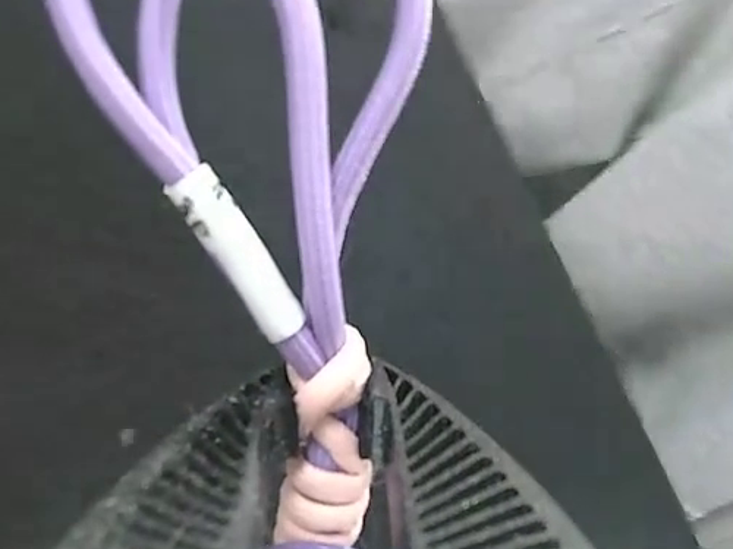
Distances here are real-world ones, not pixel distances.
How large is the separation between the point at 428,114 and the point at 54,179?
0.835 ft

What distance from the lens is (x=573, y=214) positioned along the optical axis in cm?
57.2

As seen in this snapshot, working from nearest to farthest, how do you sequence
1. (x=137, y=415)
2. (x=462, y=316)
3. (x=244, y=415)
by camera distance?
(x=244, y=415) → (x=137, y=415) → (x=462, y=316)

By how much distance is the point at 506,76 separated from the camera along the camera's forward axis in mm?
589

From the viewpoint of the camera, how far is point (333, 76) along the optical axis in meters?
0.46

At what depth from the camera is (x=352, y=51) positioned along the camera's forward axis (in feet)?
1.56

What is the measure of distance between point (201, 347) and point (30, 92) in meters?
0.16

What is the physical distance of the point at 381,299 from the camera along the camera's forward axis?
1.253 feet

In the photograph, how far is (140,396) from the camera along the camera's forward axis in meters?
0.30

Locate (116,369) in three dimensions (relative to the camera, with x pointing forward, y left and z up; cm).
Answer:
(30.2, 11.2, -4.3)

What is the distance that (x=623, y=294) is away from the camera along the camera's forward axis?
55.9 cm

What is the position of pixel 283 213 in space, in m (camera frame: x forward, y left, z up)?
(0.379, 0.047, 0.035)

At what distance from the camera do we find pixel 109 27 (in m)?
0.38

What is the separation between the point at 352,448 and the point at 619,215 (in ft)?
1.55

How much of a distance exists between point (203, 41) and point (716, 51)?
14.21 inches

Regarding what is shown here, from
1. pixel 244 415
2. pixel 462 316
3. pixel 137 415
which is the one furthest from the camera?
pixel 462 316

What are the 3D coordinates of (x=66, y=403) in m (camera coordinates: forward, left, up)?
(0.287, 0.128, -0.055)

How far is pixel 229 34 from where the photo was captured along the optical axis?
1.397 feet

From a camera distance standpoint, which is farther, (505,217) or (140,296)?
(505,217)

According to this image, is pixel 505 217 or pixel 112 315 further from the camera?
pixel 505 217

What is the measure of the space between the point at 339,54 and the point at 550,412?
0.28 meters
